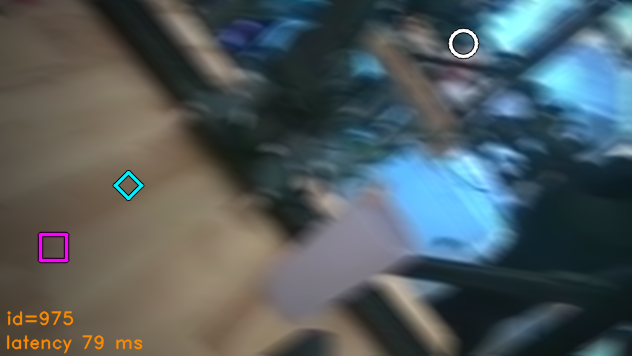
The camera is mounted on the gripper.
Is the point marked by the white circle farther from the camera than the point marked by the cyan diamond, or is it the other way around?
The point marked by the white circle is farther.
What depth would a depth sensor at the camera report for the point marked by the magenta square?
Somewhere near 45.2 cm.
